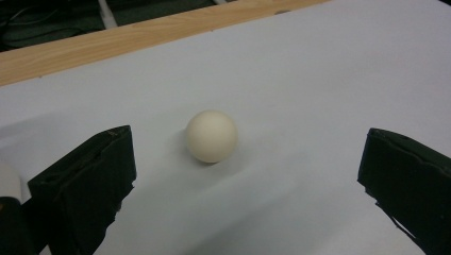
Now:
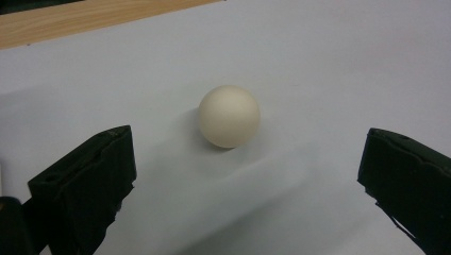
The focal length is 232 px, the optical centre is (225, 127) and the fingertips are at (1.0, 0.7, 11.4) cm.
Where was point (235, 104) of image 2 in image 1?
[215, 126]
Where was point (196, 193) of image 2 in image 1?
[185, 202]
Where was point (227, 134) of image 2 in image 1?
[210, 150]
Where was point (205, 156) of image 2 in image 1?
[193, 170]
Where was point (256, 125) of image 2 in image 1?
[235, 143]
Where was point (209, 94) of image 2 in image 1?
[193, 117]
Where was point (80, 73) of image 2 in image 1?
[84, 101]
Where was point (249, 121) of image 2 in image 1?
[228, 139]
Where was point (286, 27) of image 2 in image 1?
[265, 53]
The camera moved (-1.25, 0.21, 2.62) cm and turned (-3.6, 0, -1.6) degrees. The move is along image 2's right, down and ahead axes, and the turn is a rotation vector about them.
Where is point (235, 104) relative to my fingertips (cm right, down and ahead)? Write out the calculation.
Same point in image 1: (215, 126)
Lens distortion: small
Without the rotation = (215, 126) rotated by (3.6, 0, 1.6) degrees = (215, 111)
Parallax in x = 215 − 235 = -20 px
Pixels from centre = 215 − 225 = -10 px
Depth = (focal length × move right − pixels from centre × move ahead) / parallax = (232 × (-1.25) − (-10) × 2.62) / (-20) = (-290 − (-26.2)) / (-20) = -263.8 / (-20) = 13.2 cm
Right of the camera = (x − centre x) × depth / focal length = (235 − 225) × 13.2 / 232 = 0.6 cm
Down from the camera = (y − centre y) × depth / focal length = (104 − 127) × 13.2 / 232 = -1.3 cm
Offset = (right, down, depth) − fingertips = (0.6, -1.3, 13.2) − (1.0, 0.7, 11.4) = (-0.4, -2.0, 1.8) cm
Would the fingertips close on that exact spot? no
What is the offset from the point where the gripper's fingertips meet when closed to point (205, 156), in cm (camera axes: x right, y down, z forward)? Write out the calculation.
Same point in image 1: (193, 170)
Lens distortion: small
Without the rotation = (193, 170) rotated by (3.6, 0, 1.6) degrees = (192, 154)
Parallax in x = 192 − 205 = -13 px
Pixels from centre = 192 − 225 = -33 px
Depth = (focal length × move right − pixels from centre × move ahead) / parallax = (232 × (-1.25) − (-33) × 2.62) / (-13) = (-290 − (-86.46)) / (-13) = -203.54 / (-13) = 15.7 cm
Right of the camera = (x − centre x) × depth / focal length = (205 − 225) × 15.7 / 232 = -1.4 cm
Down from the camera = (y − centre y) × depth / focal length = (156 − 127) × 15.7 / 232 = 2.0 cm
Offset = (right, down, depth) − fingertips = (-1.4, 2.0, 15.7) − (1.0, 0.7, 11.4) = (-2.4, 1.3, 4.3) cm
Would the fingertips close on that exact spot? no
